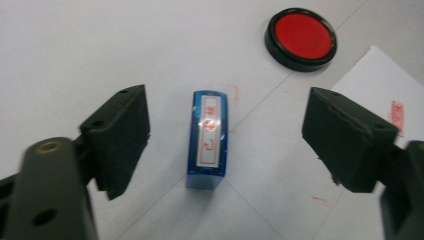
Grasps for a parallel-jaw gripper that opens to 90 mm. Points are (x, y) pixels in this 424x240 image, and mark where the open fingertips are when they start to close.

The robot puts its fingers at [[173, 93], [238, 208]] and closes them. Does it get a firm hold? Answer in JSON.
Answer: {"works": true}

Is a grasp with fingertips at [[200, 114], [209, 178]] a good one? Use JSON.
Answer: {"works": false, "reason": "too_narrow"}

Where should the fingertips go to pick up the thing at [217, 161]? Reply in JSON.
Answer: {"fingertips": [[171, 142], [237, 146]]}

